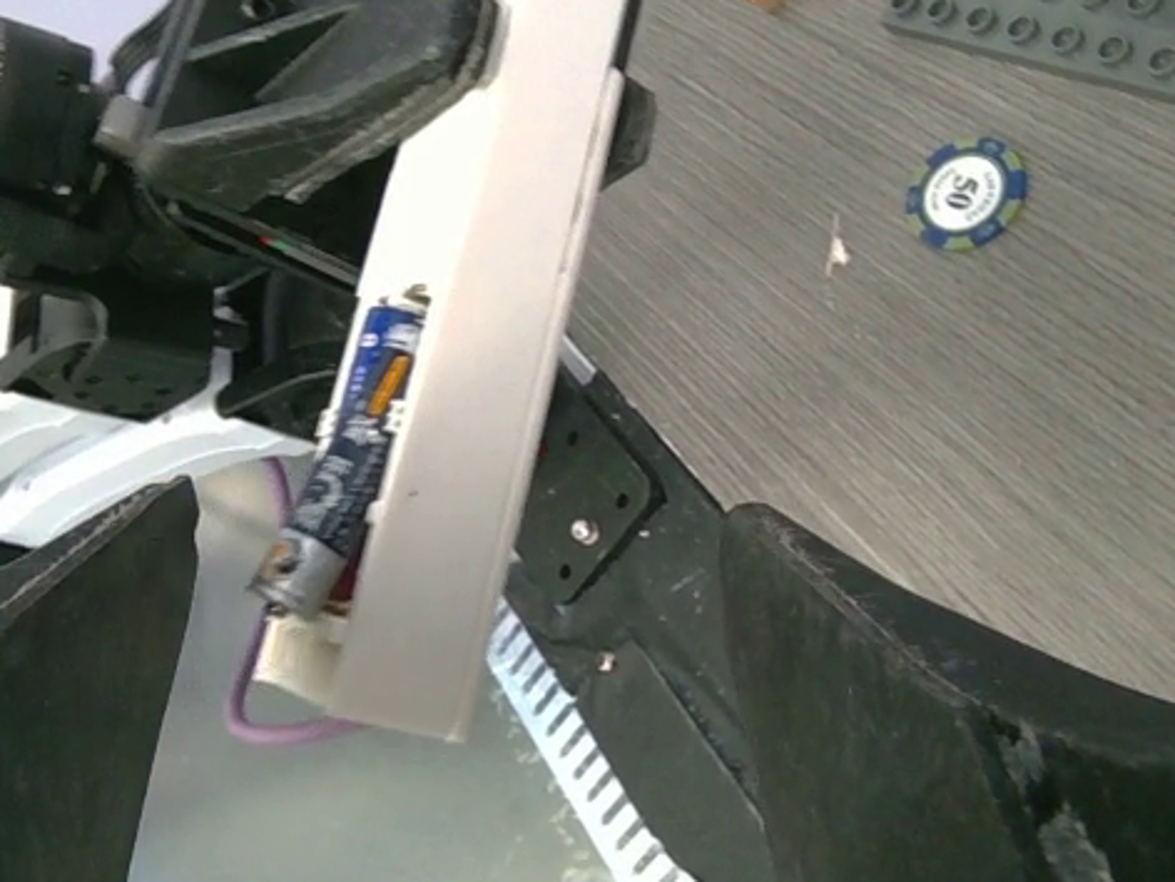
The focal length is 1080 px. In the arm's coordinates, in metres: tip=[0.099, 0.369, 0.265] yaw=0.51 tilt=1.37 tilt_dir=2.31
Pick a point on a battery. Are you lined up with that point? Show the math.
Battery: pixel (324, 526)
Spot straight below the gripper: (452, 521)
Offset right in the image ≈ -0.012 m
Offset up in the image ≈ 0.000 m
Image right, in the arm's axes = (cos(yaw), sin(yaw)) = (cos(0.51), sin(0.51)) = (0.873, 0.488)
Image up, in the arm's axes = (-sin(yaw), cos(yaw)) = (-0.488, 0.873)
Move = offset right * image right + offset up * image up = -0.012 * (0.873, 0.488) + 0.000 * (-0.488, 0.873) = (-0.010, -0.006) m
Target = tip + move = (0.099, 0.369) + (-0.010, -0.006) = (0.089, 0.363) m
Distance to move = sqrt((-0.010)^2 + (-0.006)^2) = 0.012 m
Lined up (within 0.02 m)? 0.012 < 0.02, so yes
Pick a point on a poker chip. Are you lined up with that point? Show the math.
Poker chip: pixel (969, 185)
Spot straight below the gripper: (452, 521)
Offset right in the image ≈ -0.008 m, ignoring height (the point only appears right of the landing spot because of the viewpoint)
Offset up in the image ≈ 0.165 m
Image right, in the arm's axes = (cos(yaw), sin(yaw)) = (cos(0.51), sin(0.51)) = (0.873, 0.488)
Image up, in the arm's axes = (-sin(yaw), cos(yaw)) = (-0.488, 0.873)
Move = offset right * image right + offset up * image up = -0.008 * (0.873, 0.488) + 0.165 * (-0.488, 0.873) = (-0.088, 0.140) m
Target = tip + move = (0.099, 0.369) + (-0.088, 0.140) = (0.011, 0.509) m
Distance to move = sqrt((-0.088)^2 + 0.140^2) = 0.165 m
Lined up (within 0.02 m)? 0.165 >= 0.02, so no
